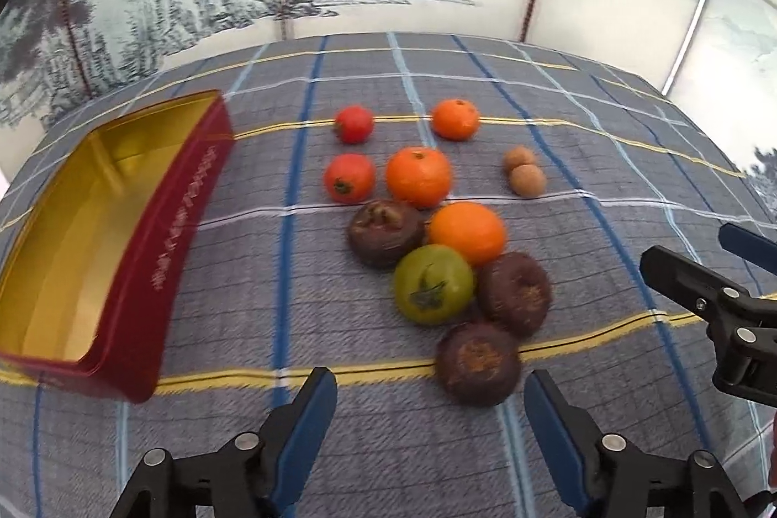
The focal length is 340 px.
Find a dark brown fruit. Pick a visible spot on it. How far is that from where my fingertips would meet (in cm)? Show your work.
Where the fingertips would meet: at (428, 371), depth ≈ 13.1 cm
Dark brown fruit: at (478, 359), depth ≈ 13.7 cm
Forward = object depth − fingertip depth = 13.7 − 13.1 = 0.6 cm
Right of the fingertips ≈ 2.1 cm
Down from the fingertips ≈ -0.3 cm
Straight-line distance = √(forward² + right² + down²) = √(0.6² + 2.1² + (-0.3)²) = 2.2 cm
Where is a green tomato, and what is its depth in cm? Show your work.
Pixel: (432, 280)
Opposite edges: (397, 305), (467, 262)
Span in the image = √((467 − 397)² + (305 − 262)²) = 82 px
Physical span ≈ 3.7 cm
Distance from the camera = focal length × physical span ÷ span in the image = 340 × 3.7 ÷ 82 = 15.3 cm
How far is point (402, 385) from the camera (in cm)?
14.9
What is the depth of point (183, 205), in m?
0.166
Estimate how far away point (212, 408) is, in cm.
12.8
